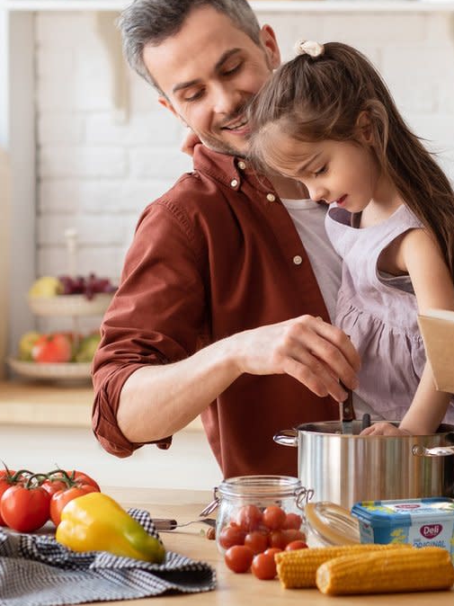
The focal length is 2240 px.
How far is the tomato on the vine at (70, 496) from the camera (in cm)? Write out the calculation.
Endpoints: (54, 524), (99, 488)
True span ≈ 7.1 cm
Span in the image = √((99 − 54)² + (524 − 488)²) = 58 px
Depth = focal length × true span ÷ span in the image = 2240 × 7.1 ÷ 58 = 274.2 cm
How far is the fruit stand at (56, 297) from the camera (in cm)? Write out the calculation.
Endpoints: (74, 229), (29, 380)
True span ≈ 34.2 cm
Span in the image = √((74 − 29)² + (380 − 229)²) = 158 px
Depth = focal length × true span ÷ span in the image = 2240 × 34.2 ÷ 158 = 484.9 cm
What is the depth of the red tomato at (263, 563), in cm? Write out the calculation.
Endpoints: (268, 549), (268, 580)
True span ≈ 3.5 cm
Span in the image = 580 − 549 = 31 px
Depth = focal length × true span ÷ span in the image = 2240 × 3.5 ÷ 31 = 252.9 cm
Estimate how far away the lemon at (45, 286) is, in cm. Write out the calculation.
Endpoints: (30, 288), (62, 288)
True span ≈ 7.1 cm
Span in the image = 62 − 30 = 32 px
Depth = focal length × true span ÷ span in the image = 2240 × 7.1 ÷ 32 = 497.0 cm
